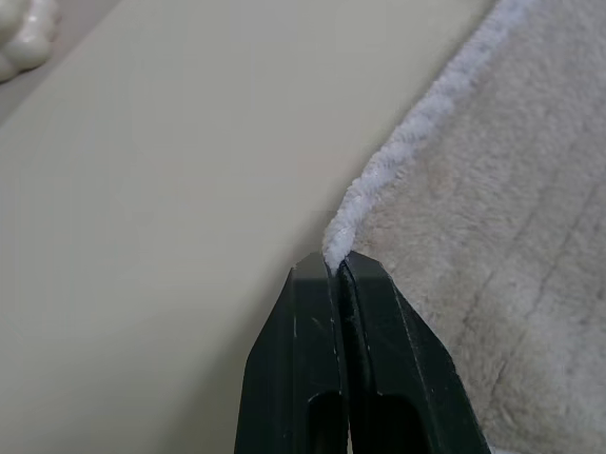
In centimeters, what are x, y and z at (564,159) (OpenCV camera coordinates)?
(7.1, -1.8, 11.3)

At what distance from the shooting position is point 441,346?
6.6 centimetres

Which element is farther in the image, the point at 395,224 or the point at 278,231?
the point at 278,231

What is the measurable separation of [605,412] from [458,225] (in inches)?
1.91

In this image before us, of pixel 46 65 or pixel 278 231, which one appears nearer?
pixel 278 231

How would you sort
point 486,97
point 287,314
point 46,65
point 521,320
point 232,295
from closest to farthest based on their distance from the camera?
point 287,314 → point 521,320 → point 486,97 → point 232,295 → point 46,65

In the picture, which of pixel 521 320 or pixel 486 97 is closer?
pixel 521 320

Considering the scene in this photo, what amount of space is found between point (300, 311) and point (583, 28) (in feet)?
0.416

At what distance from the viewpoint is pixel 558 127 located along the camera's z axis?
0.116m

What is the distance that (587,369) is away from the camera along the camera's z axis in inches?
3.51

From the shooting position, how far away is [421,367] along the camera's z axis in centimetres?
6.2

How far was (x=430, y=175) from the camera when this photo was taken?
0.110m

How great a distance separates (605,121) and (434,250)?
65mm

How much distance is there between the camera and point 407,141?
0.110 m

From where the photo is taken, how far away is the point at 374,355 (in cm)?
6.2

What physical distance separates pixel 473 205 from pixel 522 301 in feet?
0.085

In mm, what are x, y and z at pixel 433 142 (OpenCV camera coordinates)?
(35, -23, 112)

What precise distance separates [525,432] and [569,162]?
0.233 ft

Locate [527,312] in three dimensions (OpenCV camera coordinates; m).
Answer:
(0.051, 0.020, 0.095)

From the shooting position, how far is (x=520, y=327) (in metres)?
0.093

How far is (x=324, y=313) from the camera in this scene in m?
0.070

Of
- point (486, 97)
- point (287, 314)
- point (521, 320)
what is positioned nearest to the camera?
point (287, 314)
